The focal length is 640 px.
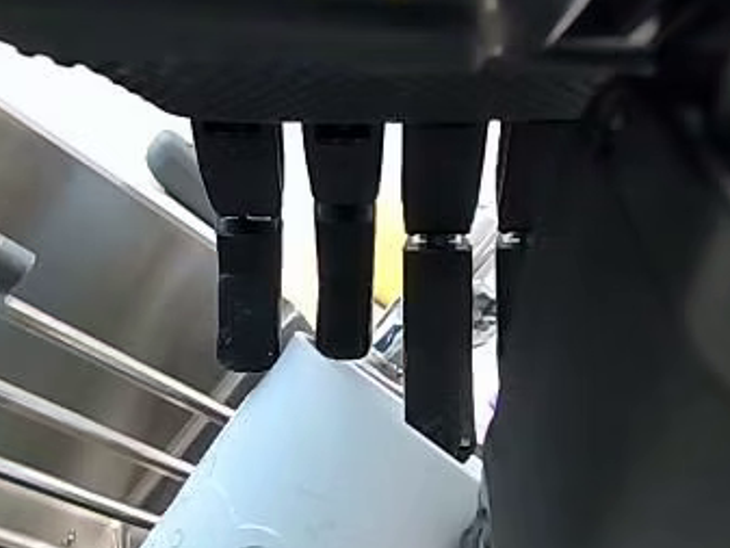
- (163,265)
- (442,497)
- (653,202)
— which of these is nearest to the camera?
(653,202)

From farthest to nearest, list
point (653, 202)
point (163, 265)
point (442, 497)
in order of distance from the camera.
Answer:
point (163, 265) → point (442, 497) → point (653, 202)

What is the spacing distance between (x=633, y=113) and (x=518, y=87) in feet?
0.043

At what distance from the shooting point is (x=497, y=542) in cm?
7.1

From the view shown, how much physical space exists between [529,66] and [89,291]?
36.3 cm

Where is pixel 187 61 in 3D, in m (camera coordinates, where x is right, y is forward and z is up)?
(-0.016, 0.059, 0.019)

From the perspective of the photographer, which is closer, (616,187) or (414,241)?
(616,187)

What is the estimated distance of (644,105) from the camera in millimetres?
50

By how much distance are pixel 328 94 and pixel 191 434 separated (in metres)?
0.375

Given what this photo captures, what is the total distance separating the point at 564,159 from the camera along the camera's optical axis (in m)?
0.057

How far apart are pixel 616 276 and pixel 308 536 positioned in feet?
0.264

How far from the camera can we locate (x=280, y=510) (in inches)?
4.44

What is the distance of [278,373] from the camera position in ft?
0.405

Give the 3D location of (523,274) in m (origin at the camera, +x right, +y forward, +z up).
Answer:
(0.015, 0.062, 0.000)

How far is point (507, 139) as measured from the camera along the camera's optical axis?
0.380 feet

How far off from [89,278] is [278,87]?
341 millimetres

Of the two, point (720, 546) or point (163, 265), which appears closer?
point (720, 546)

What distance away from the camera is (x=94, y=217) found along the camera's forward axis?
1.206 feet

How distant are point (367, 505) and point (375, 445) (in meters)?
0.010

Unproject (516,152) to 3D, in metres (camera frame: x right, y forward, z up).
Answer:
(0.027, 0.114, 0.021)

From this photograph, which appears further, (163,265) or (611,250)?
(163,265)

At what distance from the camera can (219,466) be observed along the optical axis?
0.126 m

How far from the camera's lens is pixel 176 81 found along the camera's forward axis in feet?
0.217
